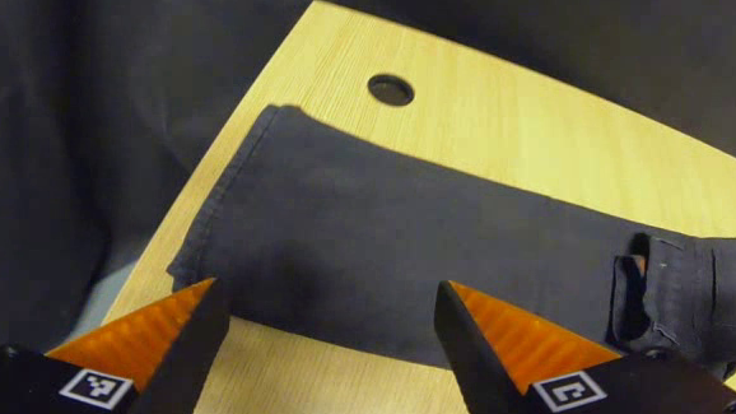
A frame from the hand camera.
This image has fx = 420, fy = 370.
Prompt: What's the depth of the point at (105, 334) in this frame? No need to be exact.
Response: Close to 102 mm.

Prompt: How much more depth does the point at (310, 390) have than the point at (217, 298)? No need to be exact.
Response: by 107 mm

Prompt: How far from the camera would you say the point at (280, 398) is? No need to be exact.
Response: It's roughly 250 mm from the lens.

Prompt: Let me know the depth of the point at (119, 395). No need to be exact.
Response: I'd estimate 71 mm.

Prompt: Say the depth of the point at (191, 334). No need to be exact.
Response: 116 mm from the camera.

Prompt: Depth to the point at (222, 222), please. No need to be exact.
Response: 295 mm.

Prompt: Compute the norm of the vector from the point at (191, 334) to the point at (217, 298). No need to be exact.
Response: Looks like 36 mm.

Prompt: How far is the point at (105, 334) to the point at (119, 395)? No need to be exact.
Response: About 40 mm.

